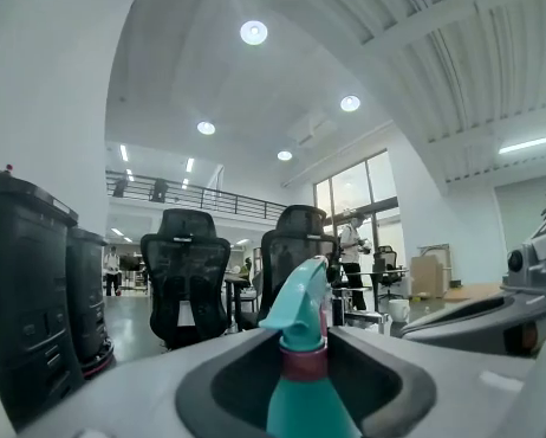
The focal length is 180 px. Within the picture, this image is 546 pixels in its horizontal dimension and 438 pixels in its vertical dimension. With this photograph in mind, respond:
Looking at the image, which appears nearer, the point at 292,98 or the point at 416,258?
the point at 416,258

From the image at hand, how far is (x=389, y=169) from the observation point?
463.9 cm

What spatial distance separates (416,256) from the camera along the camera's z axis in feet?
11.143

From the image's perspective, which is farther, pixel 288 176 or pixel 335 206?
pixel 288 176

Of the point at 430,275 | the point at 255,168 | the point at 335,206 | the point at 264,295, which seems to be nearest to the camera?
the point at 264,295

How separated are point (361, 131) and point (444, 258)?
4.351 m

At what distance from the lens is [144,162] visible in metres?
6.126

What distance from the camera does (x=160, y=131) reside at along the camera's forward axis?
17.859ft

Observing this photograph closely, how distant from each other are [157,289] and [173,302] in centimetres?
11.7

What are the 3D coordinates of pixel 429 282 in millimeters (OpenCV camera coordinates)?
(3387, 1333, 2834)

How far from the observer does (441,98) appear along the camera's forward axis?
1313 millimetres

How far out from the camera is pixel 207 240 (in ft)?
3.247

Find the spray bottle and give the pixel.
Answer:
(311, 432)

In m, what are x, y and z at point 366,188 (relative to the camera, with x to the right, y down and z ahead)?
(3.000, -1.035, 5.259)

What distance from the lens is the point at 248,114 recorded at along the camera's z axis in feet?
16.613

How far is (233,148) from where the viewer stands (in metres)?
6.509

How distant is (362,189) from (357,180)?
0.431 m

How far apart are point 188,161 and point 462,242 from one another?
8.742 metres
